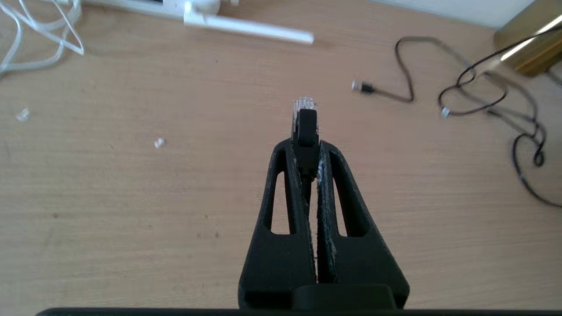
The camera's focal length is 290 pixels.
the surface at (62,71) depth (from camera) = 31 cm
the surface at (211,93) depth = 34 cm
the surface at (355,152) camera depth = 38 cm
the surface at (62,71) distance from the surface at (118,115) = 8 cm
